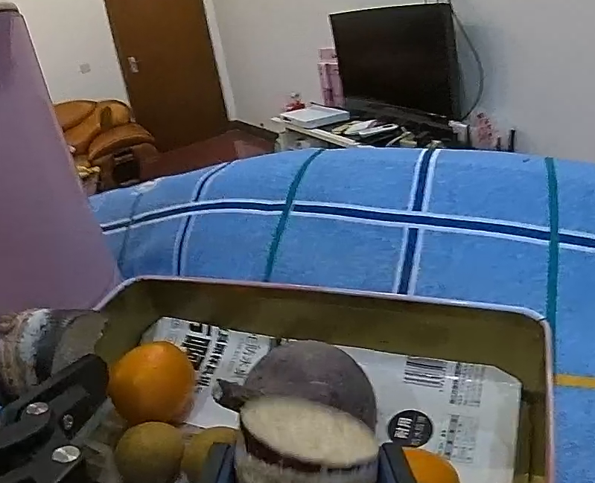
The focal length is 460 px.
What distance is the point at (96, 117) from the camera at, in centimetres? 334.8 centimetres
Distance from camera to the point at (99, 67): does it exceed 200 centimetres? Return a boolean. true
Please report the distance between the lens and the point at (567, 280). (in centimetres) 20.6 centimetres
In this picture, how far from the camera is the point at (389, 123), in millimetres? 1869 millimetres
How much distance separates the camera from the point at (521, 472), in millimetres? 139 millimetres
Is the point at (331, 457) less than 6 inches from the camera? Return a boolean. true
